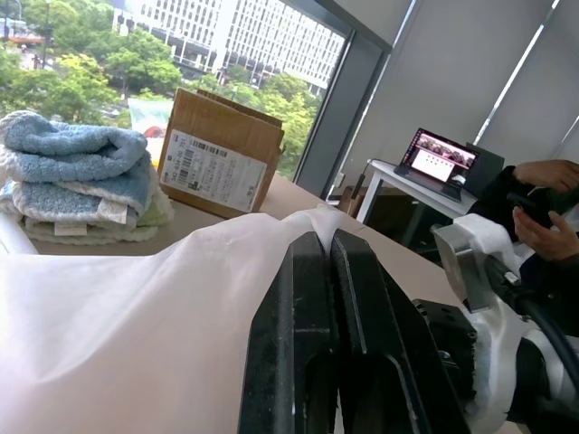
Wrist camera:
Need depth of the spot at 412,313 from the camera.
The spot at 412,313 lies at roughly 6.6 centimeters from the camera.
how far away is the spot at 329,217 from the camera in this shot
Seen from the camera, the spot at 329,217 lies at a depth of 10.1 centimeters.
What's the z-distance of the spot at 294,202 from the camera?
The distance from the camera to the spot at 294,202 comes out to 66.6 centimeters.
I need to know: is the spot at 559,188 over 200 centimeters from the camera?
no
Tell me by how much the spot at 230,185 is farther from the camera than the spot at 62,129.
The distance from the camera to the spot at 230,185 exceeds that to the spot at 62,129 by 14.5 centimeters.
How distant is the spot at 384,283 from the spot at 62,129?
The segment joining the spot at 62,129 and the spot at 384,283 has a length of 36.1 centimeters.
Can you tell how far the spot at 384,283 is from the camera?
The z-distance from the camera to the spot at 384,283 is 7.1 centimeters.
